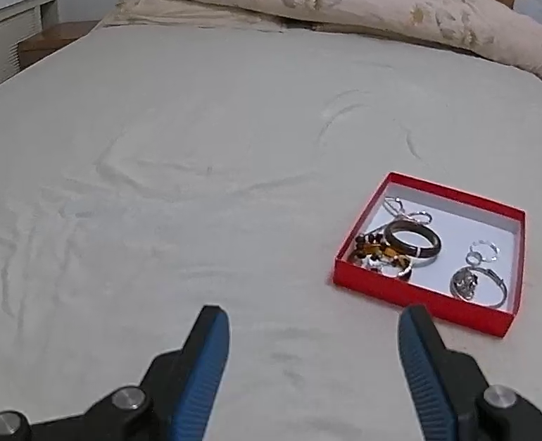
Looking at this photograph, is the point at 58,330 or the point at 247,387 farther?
the point at 58,330

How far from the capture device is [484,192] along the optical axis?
62.4 centimetres

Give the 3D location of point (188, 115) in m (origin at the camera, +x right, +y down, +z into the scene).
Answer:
(-0.164, -0.203, 0.817)

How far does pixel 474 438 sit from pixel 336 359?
1.085 ft

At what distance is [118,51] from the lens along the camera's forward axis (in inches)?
47.57

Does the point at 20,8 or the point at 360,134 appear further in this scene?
the point at 20,8

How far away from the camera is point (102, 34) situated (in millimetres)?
1412

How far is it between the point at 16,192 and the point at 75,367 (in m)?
0.363

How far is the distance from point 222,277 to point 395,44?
117.3 centimetres

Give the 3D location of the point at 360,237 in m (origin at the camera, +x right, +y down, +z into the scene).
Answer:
(0.104, 0.020, 0.496)

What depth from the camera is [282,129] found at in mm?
770

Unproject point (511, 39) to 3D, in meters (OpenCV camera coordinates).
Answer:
(0.805, -0.614, 1.207)

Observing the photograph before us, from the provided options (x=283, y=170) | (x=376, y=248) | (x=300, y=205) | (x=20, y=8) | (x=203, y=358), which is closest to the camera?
(x=203, y=358)

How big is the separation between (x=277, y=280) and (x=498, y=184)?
1.397 feet

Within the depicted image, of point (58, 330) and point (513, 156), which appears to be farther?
point (513, 156)

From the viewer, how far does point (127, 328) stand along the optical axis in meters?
0.413

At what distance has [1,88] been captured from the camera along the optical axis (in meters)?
1.011

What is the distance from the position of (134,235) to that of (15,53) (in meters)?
1.776

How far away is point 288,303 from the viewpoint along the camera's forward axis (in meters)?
0.445

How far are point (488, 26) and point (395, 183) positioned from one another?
1.032 meters

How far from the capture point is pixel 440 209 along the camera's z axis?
0.567 metres

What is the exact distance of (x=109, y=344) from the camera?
15.55 inches

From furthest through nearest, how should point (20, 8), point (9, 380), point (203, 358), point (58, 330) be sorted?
point (20, 8)
point (58, 330)
point (9, 380)
point (203, 358)
